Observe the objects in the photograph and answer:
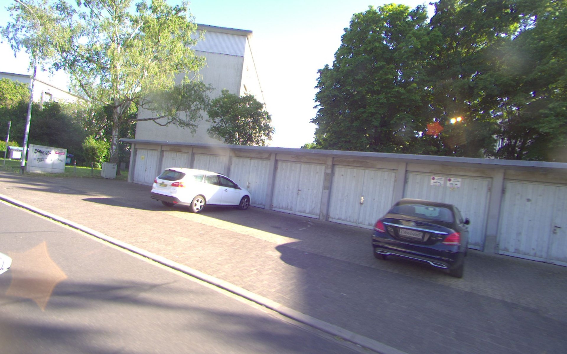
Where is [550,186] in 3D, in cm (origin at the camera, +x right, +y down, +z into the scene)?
(774, 4, 849)

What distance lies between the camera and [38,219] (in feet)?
22.7

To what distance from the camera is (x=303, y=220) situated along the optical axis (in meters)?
11.8

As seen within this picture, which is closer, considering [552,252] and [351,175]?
[552,252]

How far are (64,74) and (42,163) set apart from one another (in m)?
5.67

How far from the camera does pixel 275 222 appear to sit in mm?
10843

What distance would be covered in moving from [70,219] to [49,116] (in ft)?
121

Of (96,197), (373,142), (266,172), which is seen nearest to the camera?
(96,197)

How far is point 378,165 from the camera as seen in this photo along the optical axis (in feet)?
36.2

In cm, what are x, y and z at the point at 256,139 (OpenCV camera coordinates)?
(-241, -375, 2475)

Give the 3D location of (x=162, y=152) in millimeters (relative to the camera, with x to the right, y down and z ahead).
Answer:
(-7544, -1915, 17975)

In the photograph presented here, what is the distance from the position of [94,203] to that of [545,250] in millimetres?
14169

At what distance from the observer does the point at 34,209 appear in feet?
25.8

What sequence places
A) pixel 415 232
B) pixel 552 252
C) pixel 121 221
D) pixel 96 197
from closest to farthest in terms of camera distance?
pixel 415 232 < pixel 121 221 < pixel 552 252 < pixel 96 197

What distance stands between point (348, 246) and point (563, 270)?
5.77 meters

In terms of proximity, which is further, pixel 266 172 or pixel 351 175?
pixel 266 172

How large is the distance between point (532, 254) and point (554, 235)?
0.77 metres

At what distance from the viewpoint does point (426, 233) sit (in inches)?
217

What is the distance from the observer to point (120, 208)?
951 cm

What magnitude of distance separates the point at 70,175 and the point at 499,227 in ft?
70.7

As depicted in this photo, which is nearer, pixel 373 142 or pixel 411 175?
pixel 411 175

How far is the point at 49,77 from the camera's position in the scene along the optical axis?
1577 cm

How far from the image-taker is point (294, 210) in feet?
42.3
